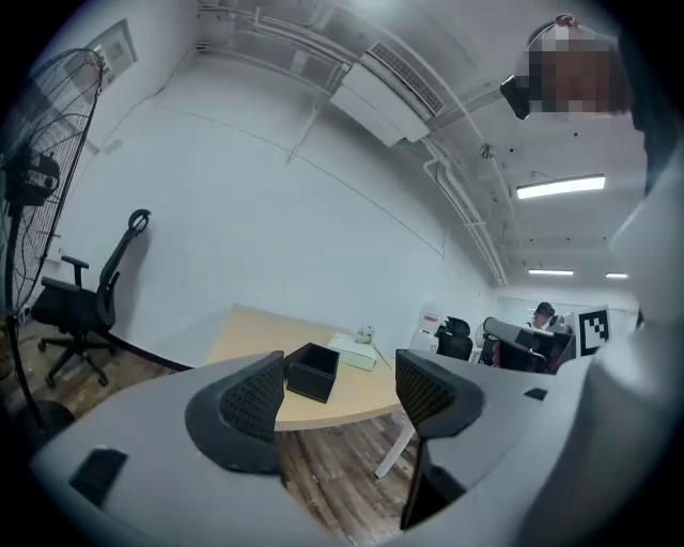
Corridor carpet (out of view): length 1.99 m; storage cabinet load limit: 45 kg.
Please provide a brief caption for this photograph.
Gripper view of an office workspace

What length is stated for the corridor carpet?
The stated length of the corridor carpet is 1.99 m.

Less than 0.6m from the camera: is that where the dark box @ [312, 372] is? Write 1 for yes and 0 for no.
1

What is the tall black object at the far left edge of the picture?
It is a fan with a wire guard.

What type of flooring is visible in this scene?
The floor has a wood-plank appearance.

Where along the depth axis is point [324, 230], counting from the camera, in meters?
about 1.4m

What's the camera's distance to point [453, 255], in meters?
about 2.6m

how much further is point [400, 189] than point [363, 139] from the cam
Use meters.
about 0.3m

